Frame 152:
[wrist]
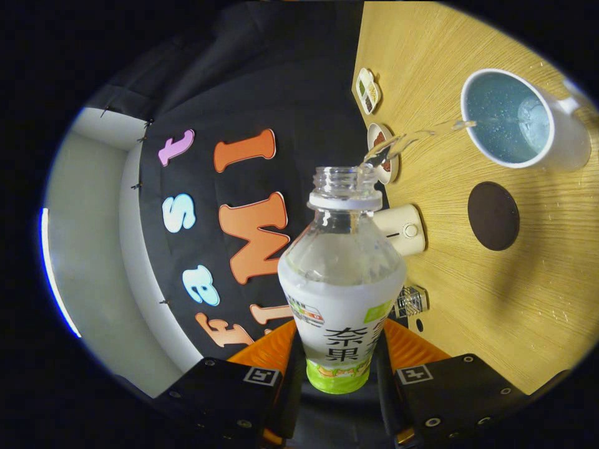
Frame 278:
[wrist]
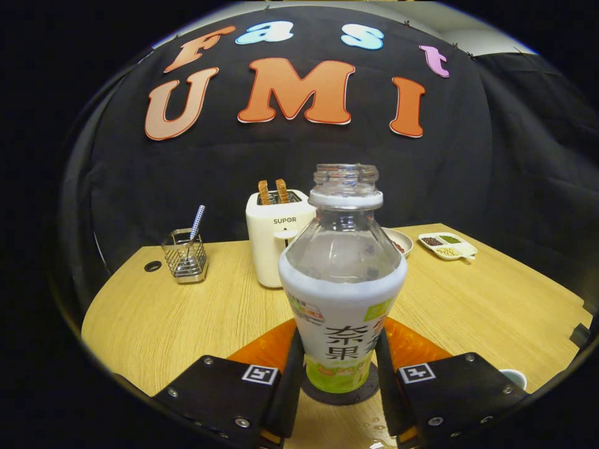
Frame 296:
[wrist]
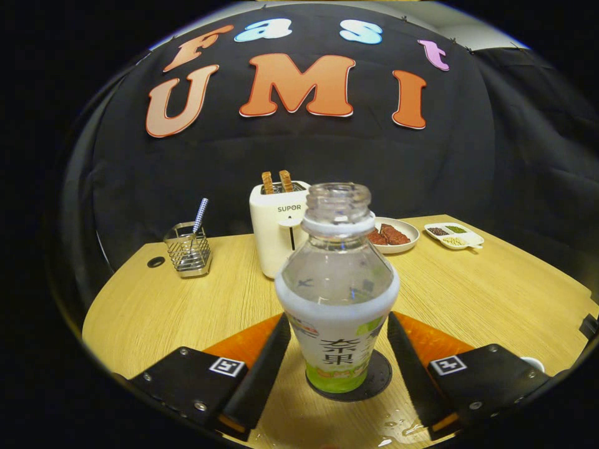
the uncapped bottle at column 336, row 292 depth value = 8.0 cm.
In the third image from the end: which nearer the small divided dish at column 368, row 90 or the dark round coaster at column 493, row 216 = The dark round coaster.
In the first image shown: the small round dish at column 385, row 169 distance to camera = 49.3 cm.
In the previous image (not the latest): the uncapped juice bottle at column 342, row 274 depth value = 7.3 cm.
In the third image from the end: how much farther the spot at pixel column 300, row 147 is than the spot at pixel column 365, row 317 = 63.1 cm.
